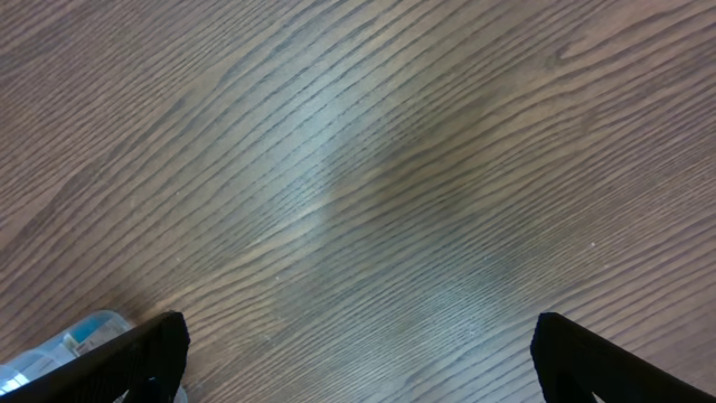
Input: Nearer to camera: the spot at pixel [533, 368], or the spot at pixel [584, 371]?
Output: The spot at pixel [584, 371].
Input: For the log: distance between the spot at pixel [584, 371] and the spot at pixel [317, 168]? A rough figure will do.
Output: 22 centimetres.
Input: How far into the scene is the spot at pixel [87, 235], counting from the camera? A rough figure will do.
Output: 29 centimetres.
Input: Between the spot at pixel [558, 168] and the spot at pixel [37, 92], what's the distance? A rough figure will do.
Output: 39 centimetres.
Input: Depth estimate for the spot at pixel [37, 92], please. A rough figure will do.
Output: 27 centimetres.
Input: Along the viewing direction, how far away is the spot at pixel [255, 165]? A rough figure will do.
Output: 27 centimetres.
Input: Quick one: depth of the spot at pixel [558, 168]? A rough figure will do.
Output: 27 centimetres.
